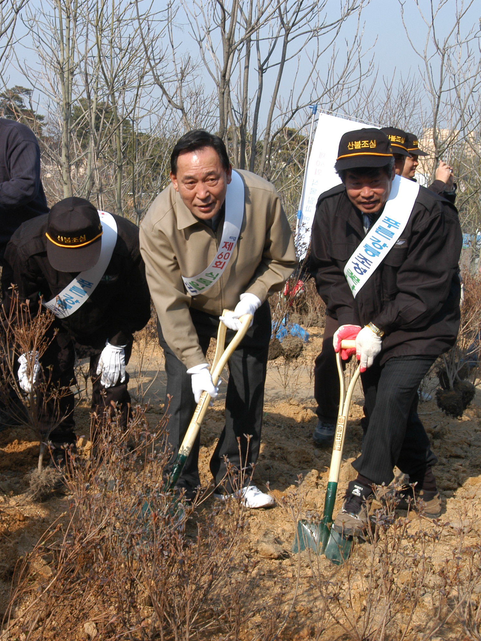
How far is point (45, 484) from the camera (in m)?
3.633
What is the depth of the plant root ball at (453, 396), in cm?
539.8
